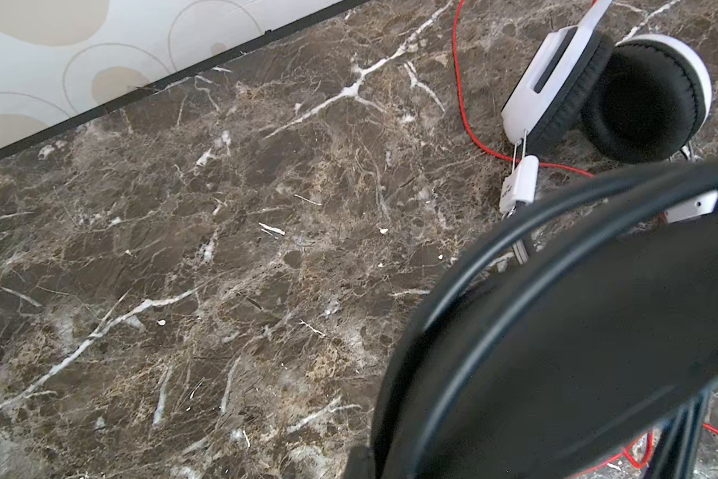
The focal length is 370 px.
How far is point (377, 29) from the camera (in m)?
0.406
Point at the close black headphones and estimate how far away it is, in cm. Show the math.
Position in the image: (634, 87)
Edge pixels: (538, 49), (676, 150)
Size in the image = sqrt((676 - 538)**2 + (150 - 49)**2) = 171 px
Physical size ~ 13.7 cm
Distance from the camera = focal length * physical size / size in the image = 370 * 13.7 / 171 = 29.6 cm
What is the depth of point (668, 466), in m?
0.120
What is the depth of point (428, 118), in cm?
37.3
